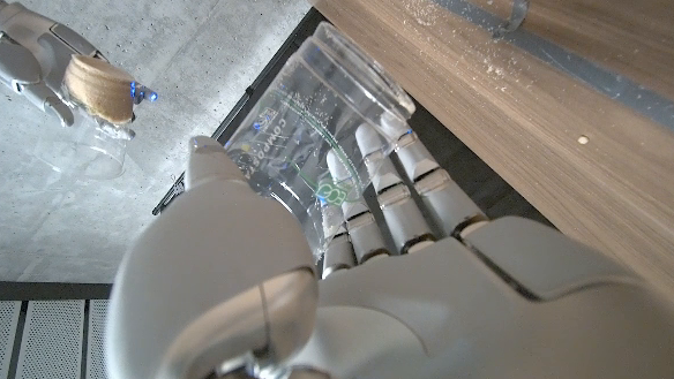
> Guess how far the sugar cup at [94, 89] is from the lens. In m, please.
0.297 m
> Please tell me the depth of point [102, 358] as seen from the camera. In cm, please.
109.1 cm
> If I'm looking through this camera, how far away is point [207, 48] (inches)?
32.8 in
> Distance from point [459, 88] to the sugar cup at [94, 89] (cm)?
44.5 cm
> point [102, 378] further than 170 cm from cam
No
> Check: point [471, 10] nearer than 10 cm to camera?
No
